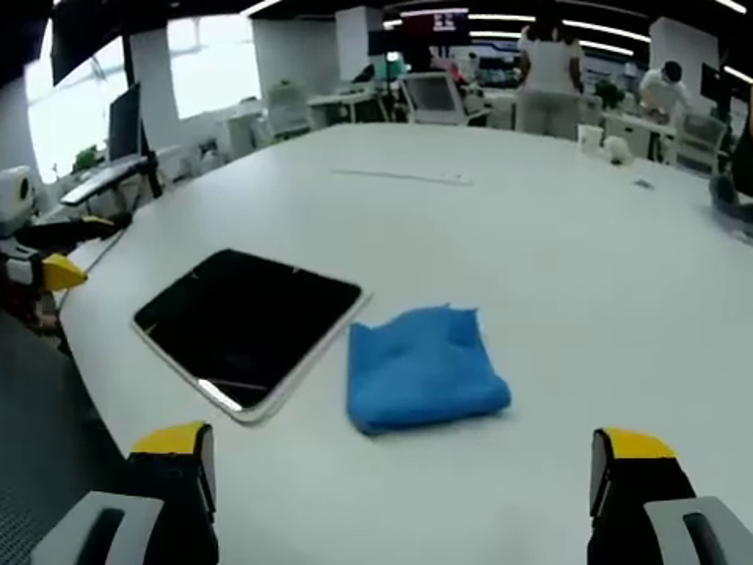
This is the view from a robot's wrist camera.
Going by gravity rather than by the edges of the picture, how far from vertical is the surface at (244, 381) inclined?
89°
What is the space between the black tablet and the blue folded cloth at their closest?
2.5 centimeters
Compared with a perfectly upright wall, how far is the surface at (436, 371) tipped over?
85°
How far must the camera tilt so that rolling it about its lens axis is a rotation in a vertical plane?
35°
